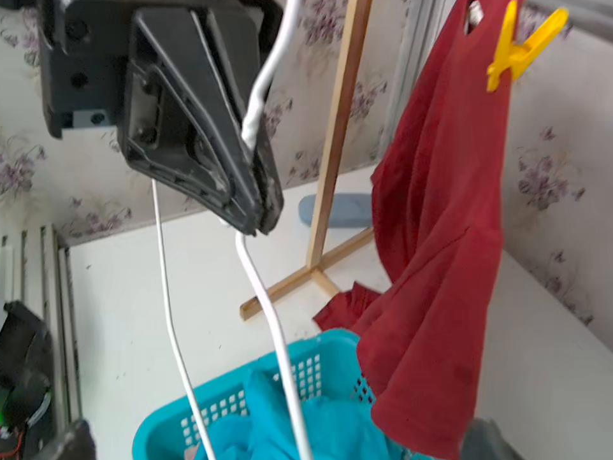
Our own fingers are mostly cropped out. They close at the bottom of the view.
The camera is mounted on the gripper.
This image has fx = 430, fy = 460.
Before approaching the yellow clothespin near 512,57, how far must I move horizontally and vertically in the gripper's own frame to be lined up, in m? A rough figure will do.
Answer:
Right by 0.14 m, then up by 0.05 m
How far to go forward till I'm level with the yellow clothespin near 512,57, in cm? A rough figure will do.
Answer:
About 19 cm
